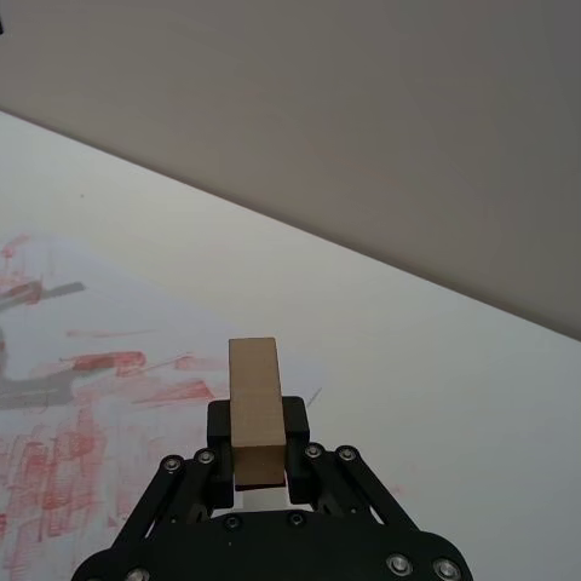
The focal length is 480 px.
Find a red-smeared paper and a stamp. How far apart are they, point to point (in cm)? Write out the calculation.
Red-smeared paper: pixel (4, 401), depth ≈ 25.3 cm
Stamp: pixel (257, 406), depth ≈ 15.5 cm
Offset across the image ≈ 13.5 cm
Depth offset = 25.3 - 15.5 = 9.8 cm
Distance = sqrt(offset across the image^2 + depth offset^2) = sqrt(13.5^2 + 9.8^2) = 16.7 cm
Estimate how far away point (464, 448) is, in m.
0.246
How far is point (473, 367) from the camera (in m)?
0.293
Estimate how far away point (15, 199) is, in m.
0.429
